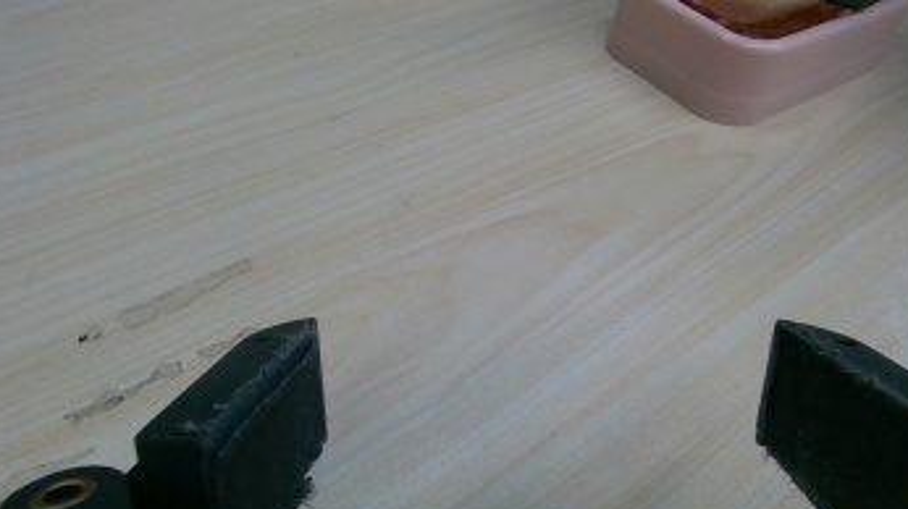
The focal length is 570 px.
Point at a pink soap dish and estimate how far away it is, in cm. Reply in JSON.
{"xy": [738, 77], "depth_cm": 22.7}
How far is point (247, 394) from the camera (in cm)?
7.0
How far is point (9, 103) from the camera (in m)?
0.220
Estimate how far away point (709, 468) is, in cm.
15.1
